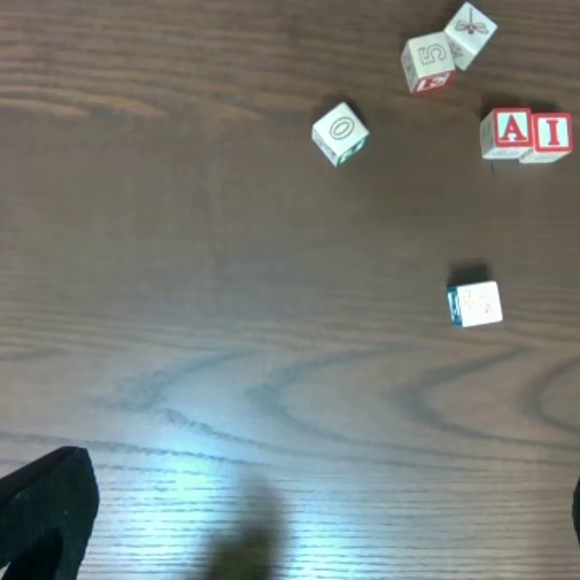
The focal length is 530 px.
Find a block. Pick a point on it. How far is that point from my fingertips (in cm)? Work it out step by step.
Where the fingertips would meet: pixel (325, 476), depth ≈ 9.5 cm
Block: pixel (339, 131), depth ≈ 38.1 cm
Ahead = object depth - fingertip depth = 38.1 - 9.5 = 28.6 cm
Right of the fingertips ≈ 0.7 cm
Down from the fingertips ≈ -15.0 cm
Total distance = √(ahead² + right² + down²) = √(28.6² + 0.7² + (-15.0)²) = 32.3 cm
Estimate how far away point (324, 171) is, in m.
0.41
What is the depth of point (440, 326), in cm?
41.2
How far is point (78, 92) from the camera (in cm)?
40.1
